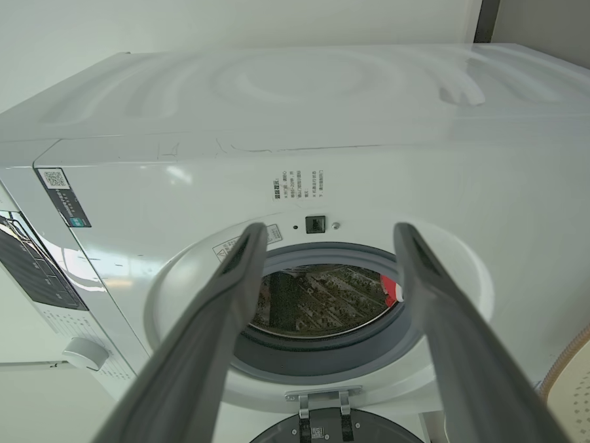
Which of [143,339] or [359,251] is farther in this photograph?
[143,339]

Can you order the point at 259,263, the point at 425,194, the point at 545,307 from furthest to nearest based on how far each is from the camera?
1. the point at 545,307
2. the point at 425,194
3. the point at 259,263

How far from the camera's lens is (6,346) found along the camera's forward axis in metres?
1.317

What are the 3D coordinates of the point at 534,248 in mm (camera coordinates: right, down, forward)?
(292, 34, 366)

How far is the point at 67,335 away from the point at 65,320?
0.156 ft

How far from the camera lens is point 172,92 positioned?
437 millimetres

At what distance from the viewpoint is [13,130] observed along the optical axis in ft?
1.134

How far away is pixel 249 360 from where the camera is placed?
0.552 metres

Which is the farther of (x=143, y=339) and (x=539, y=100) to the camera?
(x=143, y=339)

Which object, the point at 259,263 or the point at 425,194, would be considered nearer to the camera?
the point at 259,263

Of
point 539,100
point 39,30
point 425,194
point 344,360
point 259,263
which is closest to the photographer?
point 259,263

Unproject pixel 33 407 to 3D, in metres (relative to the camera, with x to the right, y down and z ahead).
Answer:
(-0.969, 0.690, 1.250)

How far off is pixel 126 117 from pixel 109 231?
0.126m

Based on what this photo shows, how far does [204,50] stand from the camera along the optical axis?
0.781m

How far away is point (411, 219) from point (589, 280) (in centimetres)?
31.9

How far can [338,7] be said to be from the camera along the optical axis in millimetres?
725

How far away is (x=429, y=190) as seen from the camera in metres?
0.310

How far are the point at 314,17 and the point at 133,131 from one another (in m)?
0.599

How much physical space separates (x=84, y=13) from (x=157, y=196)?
696 mm

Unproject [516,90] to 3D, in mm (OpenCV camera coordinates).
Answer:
(300, -178, 402)

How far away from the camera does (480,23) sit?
73.1 centimetres

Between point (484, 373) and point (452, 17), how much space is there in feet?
2.998

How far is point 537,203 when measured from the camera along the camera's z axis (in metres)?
0.324
